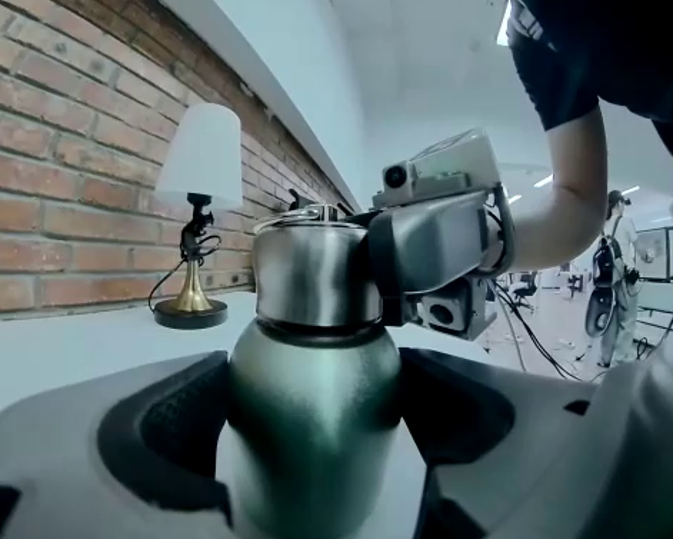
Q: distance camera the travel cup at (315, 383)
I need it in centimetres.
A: 7.4 cm
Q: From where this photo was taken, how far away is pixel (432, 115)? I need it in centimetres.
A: 233.5 cm
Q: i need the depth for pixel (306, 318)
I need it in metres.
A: 0.080 m
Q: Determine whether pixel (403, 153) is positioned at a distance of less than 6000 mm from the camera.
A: Yep
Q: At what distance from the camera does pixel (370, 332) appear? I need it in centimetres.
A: 8.9 cm
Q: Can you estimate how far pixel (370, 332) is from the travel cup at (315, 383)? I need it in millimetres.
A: 30 mm
